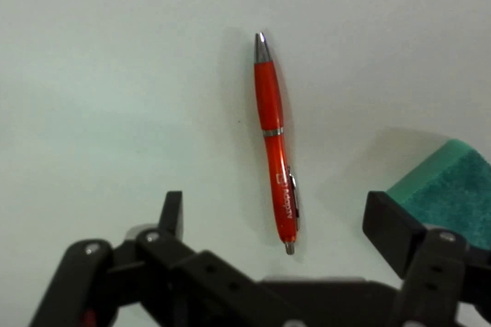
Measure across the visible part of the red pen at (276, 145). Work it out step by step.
True size ≈ 14.1 cm
Edges: (259, 33), (293, 253)
Apparent size = √((293 − 259)² + (253 − 33)²) = 223 px
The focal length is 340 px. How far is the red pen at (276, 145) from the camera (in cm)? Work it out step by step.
Depth = focal length × true size / apparent size = 340 × 14.1 / 223 = 21.5 cm
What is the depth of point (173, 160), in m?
0.218
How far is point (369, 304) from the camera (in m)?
0.087
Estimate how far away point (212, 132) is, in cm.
20.9
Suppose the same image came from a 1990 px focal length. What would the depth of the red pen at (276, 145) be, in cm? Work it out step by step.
Depth = focal length × true size / apparent size = 1990 × 14.1 / 223 = 125.8 cm
